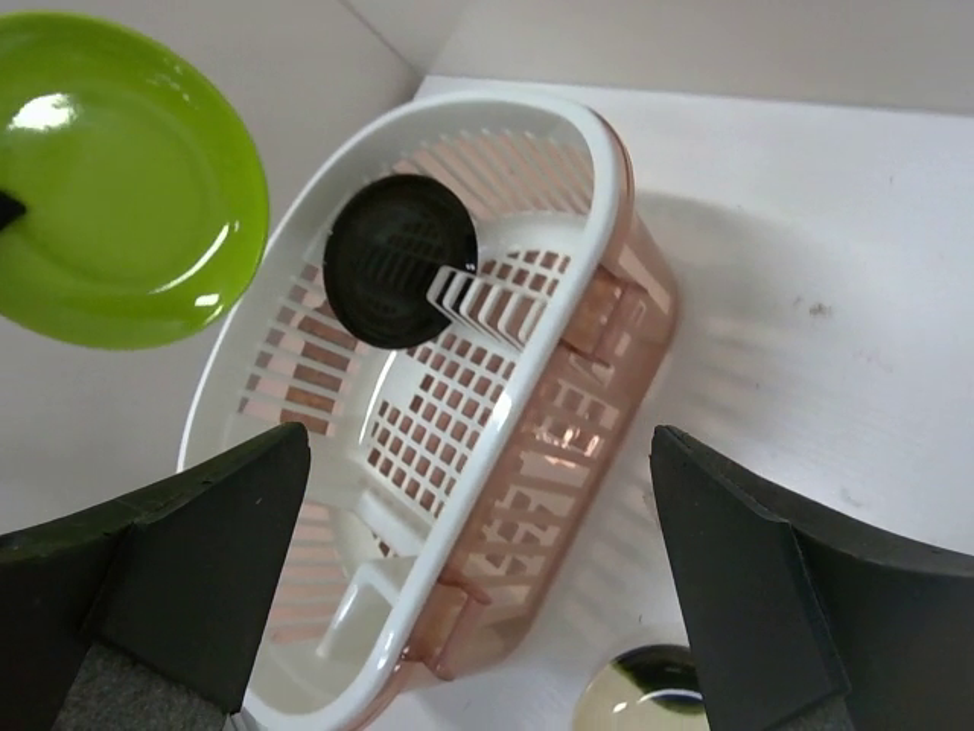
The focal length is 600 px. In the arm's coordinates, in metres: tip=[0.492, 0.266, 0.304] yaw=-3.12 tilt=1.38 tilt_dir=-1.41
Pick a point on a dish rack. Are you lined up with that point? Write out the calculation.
Dish rack: at (509, 389)
Where the gripper would land if it went straight down: (771, 563)
Error right in the image: about -0.069 m
Error up in the image: about 0.071 m
Image right, in the arm's axes = (cos(yaw), sin(yaw)) = (cos(-3.12), sin(-3.12)) = (-1.000, -0.022)
Image up, in the arm's axes = (-sin(yaw), cos(yaw)) = (0.022, -1.000)
Move = error right * image right + error up * image up = -0.069 * (-1.000, -0.022) + 0.071 * (0.022, -1.000) = (0.071, -0.069) m
New position = tip + move = (0.492, 0.266) + (0.071, -0.069) = (0.563, 0.197) m
Length of the move = sqrt(0.071^2 + (-0.069)^2) = 0.099 m
Lined up (within 0.02 m)? 0.099 >= 0.02, so no
